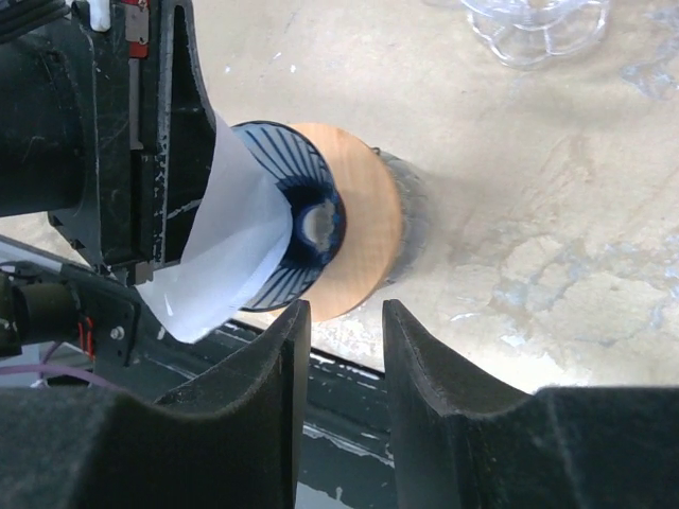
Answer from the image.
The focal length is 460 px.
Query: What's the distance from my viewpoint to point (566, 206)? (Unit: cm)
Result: It's about 31.3 centimetres away.
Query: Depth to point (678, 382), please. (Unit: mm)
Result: 284 millimetres.
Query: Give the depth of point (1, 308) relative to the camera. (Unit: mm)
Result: Maybe 412 millimetres.
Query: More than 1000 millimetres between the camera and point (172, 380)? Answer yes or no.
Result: no
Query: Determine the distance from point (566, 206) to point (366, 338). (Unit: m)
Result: Around 0.179 metres, point to point.
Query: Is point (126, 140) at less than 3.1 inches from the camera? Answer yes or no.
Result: no
